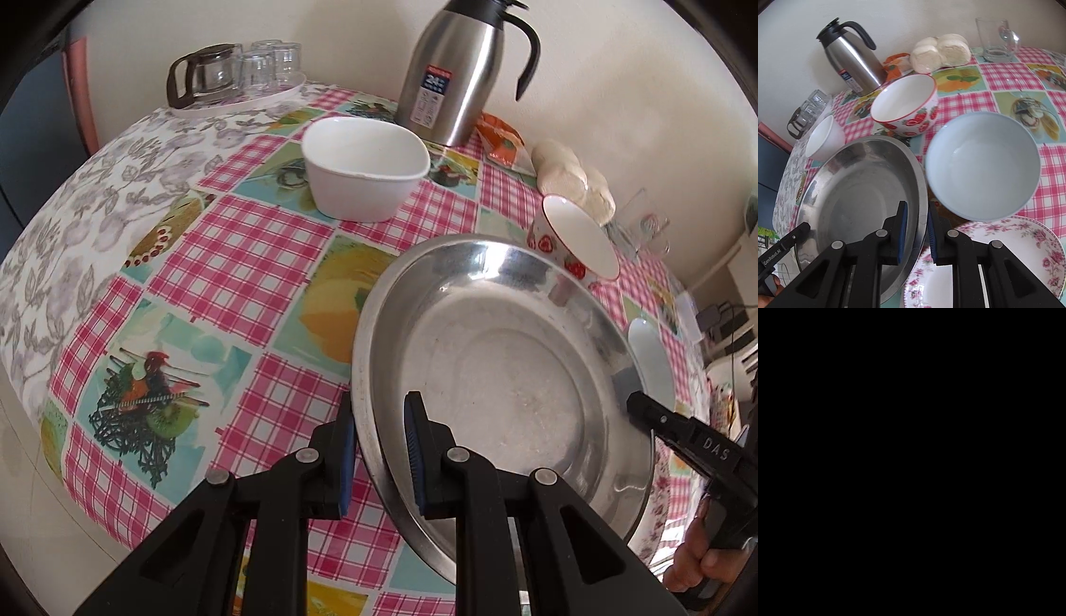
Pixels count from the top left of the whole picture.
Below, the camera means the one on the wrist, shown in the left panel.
<question>Along the viewing direction, how far away is the table at (266, 266)? I need it in millimetres. Roughly is fine. Spell it out.</question>
<answer>two hundred twelve millimetres</answer>
<question>So how far away from us is the spot at (592, 469) in this picture? I need it in millimetres. Roughly is fine. Spell it out.</question>
<answer>one hundred forty-nine millimetres</answer>
<question>If you measured from the camera, would the steel plate at (503, 374) or the spot at (420, 187) be closer?</question>
<answer>the steel plate at (503, 374)</answer>
<question>Camera-to-spot at (308, 189) range? I need it in millimetres. Roughly is fine. Spell it out.</question>
<answer>two hundred sixty-one millimetres</answer>
<question>How far away does the spot at (312, 188) sit from the point where this was shot? I need it in millimetres. Roughly is fine. Spell it out.</question>
<answer>two hundred twenty-one millimetres</answer>
<question>Nearer to camera: the spot at (327, 350), or the spot at (251, 396)?</question>
<answer>the spot at (251, 396)</answer>
<question>how far away is the spot at (487, 331) from the camera in this shot
I need it in millimetres. Roughly is fine. Spell it out.</question>
<answer>one hundred eighty-four millimetres</answer>
